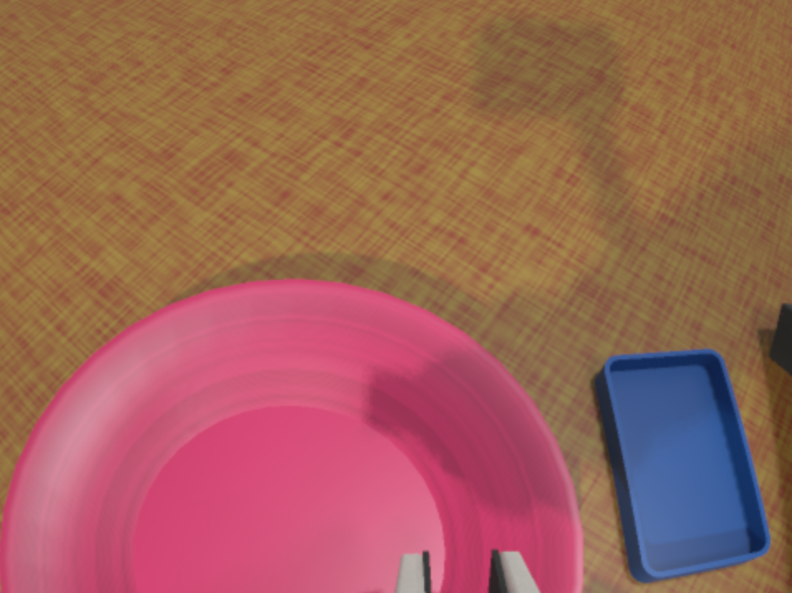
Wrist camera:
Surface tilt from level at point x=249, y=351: 30°
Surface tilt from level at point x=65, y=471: 30°
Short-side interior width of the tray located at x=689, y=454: 42 millimeters
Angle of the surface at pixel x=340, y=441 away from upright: 90°
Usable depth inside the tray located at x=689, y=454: 9 millimeters
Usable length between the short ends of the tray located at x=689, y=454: 69 millimeters
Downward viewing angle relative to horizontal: 57°
